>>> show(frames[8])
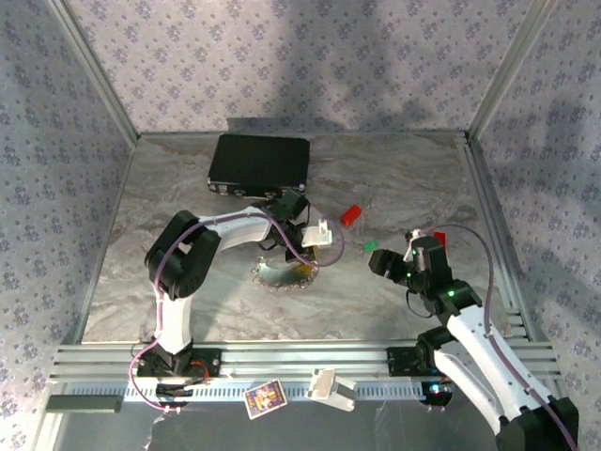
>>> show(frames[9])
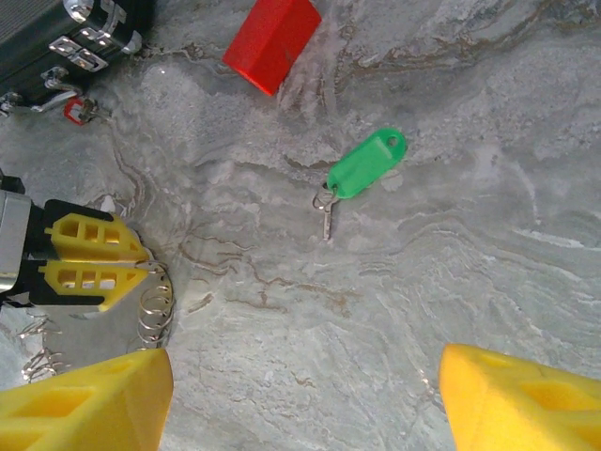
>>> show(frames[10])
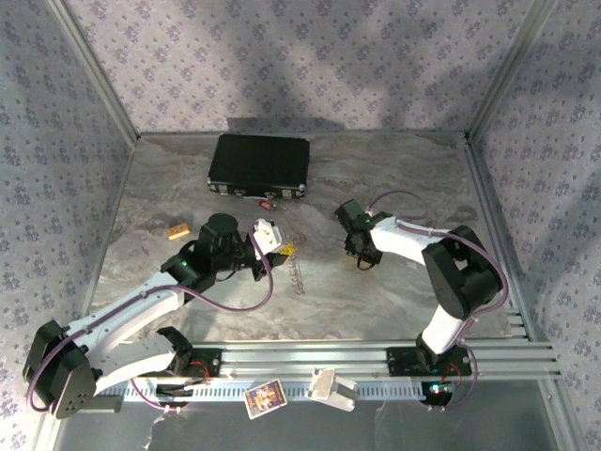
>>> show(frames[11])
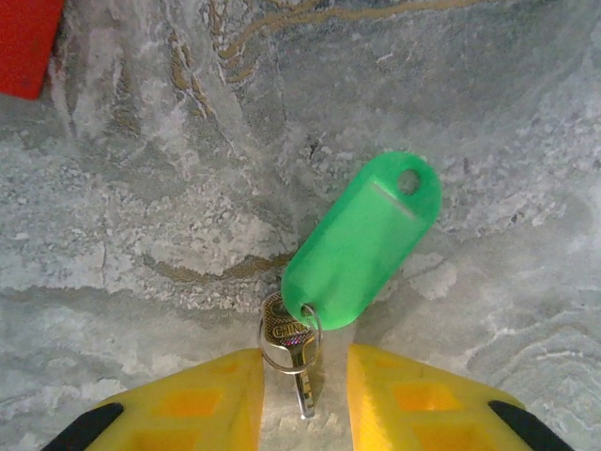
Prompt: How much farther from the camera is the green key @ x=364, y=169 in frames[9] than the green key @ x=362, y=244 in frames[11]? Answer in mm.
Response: 113mm

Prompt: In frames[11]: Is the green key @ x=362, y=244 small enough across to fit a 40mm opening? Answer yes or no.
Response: yes

